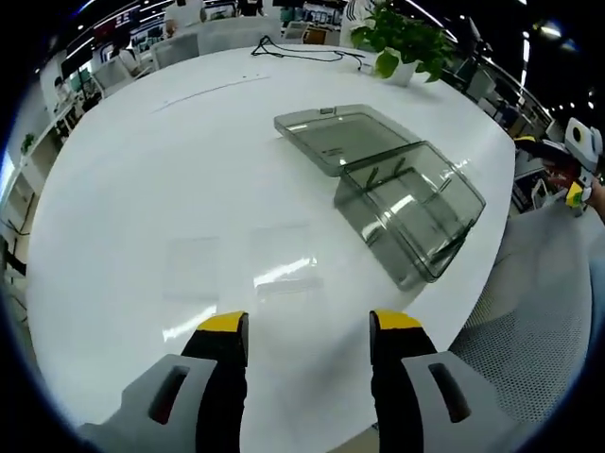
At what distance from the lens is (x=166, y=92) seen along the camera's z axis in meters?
0.322

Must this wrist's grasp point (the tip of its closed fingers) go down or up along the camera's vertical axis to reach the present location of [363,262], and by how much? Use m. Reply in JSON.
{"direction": "up", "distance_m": 0.026}

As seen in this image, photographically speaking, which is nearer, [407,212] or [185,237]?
[185,237]

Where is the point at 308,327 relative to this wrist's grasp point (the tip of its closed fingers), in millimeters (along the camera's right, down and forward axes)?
(-3, 17, 17)

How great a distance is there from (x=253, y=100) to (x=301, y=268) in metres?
0.305

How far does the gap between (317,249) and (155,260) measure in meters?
0.147

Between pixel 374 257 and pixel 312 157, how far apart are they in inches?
4.32

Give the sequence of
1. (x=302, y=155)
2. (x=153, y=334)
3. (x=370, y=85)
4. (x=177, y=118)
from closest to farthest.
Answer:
(x=153, y=334), (x=302, y=155), (x=177, y=118), (x=370, y=85)

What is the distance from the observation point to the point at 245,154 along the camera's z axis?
216 millimetres

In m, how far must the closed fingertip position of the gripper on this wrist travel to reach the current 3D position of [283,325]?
0.030

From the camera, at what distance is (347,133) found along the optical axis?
0.733 feet

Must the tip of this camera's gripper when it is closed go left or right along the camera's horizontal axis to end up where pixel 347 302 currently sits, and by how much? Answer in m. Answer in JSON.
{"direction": "right", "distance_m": 0.028}

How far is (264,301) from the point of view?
13.9 centimetres

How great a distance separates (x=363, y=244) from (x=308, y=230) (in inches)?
2.00

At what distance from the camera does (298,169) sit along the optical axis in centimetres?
21.2

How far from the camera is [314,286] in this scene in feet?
0.491

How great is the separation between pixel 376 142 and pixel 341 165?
0.094m

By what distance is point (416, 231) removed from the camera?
189mm

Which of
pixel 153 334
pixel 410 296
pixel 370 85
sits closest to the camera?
pixel 153 334

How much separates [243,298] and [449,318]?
0.628 feet

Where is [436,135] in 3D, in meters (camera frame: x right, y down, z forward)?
(0.276, -0.192, 0.330)

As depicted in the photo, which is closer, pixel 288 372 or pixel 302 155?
pixel 288 372

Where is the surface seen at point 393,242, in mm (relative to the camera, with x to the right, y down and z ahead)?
(63, 13, 136)

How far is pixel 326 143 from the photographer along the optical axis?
0.202 meters

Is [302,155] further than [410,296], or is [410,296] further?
[302,155]

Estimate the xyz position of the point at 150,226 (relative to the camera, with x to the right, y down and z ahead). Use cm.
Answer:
(-15.6, 0.2, 15.3)

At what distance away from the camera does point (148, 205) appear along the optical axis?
165mm
